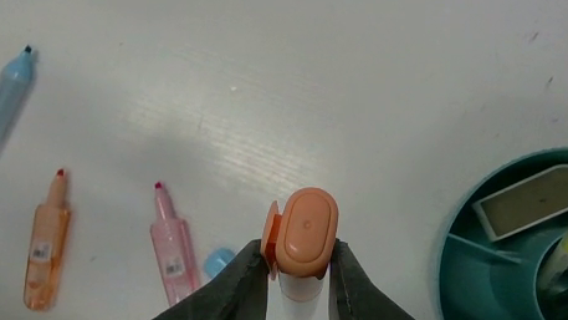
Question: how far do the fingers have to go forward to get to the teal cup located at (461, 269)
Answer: Close to 9.2 cm.

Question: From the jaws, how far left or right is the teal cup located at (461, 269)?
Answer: Best guess: 10.4 cm right.

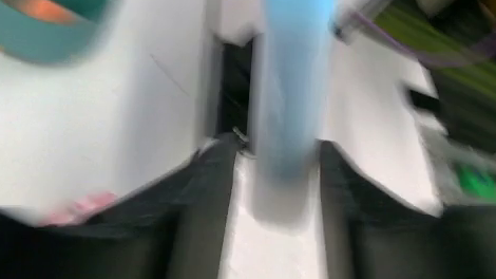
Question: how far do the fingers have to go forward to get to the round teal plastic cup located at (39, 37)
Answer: Close to 25.5 cm.

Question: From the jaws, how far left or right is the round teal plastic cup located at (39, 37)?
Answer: Best guess: 27.3 cm left.

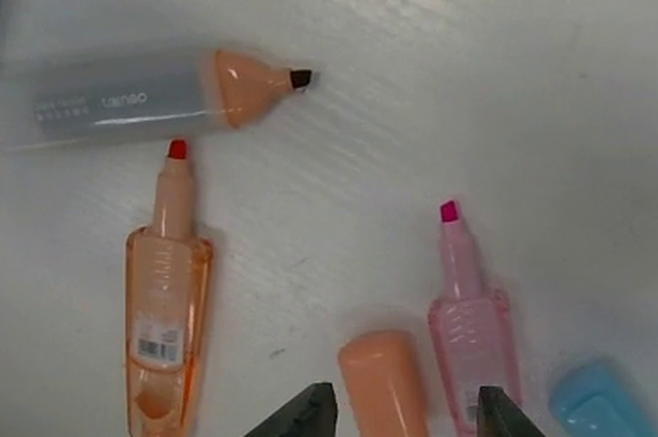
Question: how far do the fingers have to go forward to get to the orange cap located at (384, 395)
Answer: Close to 4.2 cm.

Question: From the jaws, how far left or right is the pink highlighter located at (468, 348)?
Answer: Best guess: 1.9 cm right.

